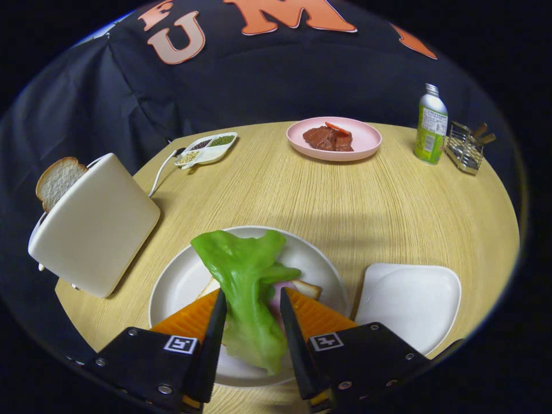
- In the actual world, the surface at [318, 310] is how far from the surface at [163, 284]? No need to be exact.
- Around 164 mm, point to point.
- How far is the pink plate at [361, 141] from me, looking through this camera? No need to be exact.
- It's about 359 mm away.
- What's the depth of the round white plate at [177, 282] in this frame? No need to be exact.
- It's 176 mm away.
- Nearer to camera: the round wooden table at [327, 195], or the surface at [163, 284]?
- The surface at [163, 284].
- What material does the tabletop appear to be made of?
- Light wood or wood-grain laminate
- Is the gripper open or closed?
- The gripper is partly open, with its fingers around the lettuce.
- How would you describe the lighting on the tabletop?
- Bright and fairly even
